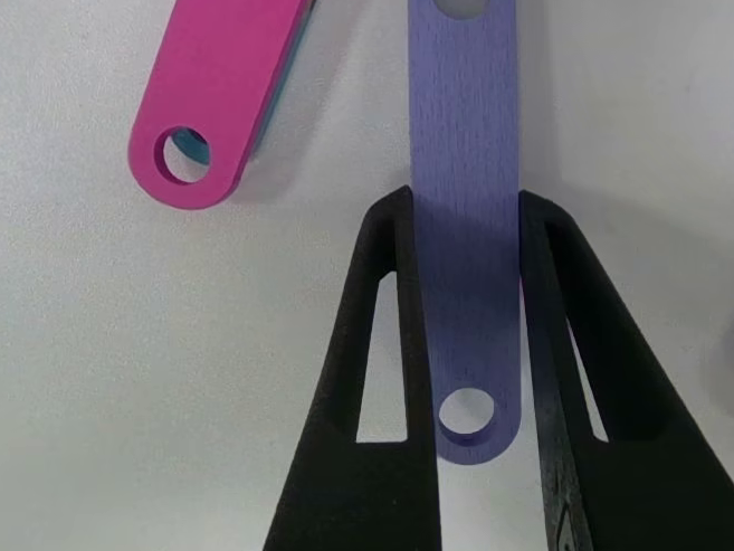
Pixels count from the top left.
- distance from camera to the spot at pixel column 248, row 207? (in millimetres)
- I'd estimate 136 mm.
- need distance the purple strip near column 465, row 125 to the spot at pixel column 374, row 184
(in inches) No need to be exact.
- 1 in
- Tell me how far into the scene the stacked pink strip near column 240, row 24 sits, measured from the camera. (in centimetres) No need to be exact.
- The camera is 12 cm from the stacked pink strip near column 240, row 24.
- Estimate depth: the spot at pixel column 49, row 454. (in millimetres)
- Estimated at 151 mm.
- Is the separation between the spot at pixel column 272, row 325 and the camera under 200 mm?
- yes
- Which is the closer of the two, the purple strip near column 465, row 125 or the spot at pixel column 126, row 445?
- That's the purple strip near column 465, row 125.
